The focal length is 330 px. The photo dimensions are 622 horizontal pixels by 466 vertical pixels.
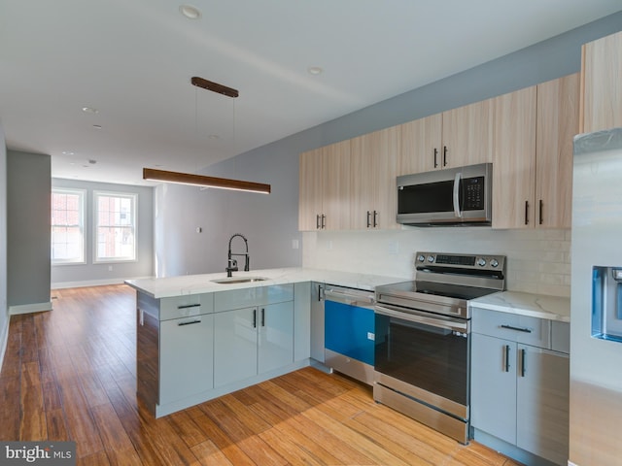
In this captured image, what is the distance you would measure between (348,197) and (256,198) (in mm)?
2220

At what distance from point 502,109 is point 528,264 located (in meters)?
1.10

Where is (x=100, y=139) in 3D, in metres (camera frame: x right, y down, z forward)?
(-2.99, -1.33, 4.68)

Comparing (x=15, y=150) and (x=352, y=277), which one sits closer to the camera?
(x=352, y=277)

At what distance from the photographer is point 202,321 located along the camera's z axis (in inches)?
100

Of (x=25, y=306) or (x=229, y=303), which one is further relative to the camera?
(x=25, y=306)

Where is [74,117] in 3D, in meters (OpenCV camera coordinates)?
(-2.75, -1.34, 3.81)

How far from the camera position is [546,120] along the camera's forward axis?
201 centimetres

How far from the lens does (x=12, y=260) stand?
554 cm

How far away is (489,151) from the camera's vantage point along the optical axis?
7.45 ft

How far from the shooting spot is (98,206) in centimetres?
848

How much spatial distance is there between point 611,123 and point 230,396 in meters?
3.03

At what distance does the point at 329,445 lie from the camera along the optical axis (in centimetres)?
211

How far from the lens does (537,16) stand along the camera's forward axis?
2039mm

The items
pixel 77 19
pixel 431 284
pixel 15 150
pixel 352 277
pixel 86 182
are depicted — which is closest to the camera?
pixel 77 19

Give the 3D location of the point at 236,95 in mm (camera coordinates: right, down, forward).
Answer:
(-724, -1338, 3197)

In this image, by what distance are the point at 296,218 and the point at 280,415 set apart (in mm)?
2418

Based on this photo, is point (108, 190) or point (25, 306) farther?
point (108, 190)

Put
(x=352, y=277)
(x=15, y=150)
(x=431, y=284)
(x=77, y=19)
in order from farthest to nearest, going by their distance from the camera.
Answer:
(x=15, y=150) → (x=352, y=277) → (x=431, y=284) → (x=77, y=19)

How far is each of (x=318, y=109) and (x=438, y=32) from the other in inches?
61.5

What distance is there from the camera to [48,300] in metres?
5.86

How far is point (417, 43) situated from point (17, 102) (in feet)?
12.8

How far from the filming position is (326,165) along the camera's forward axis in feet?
11.4
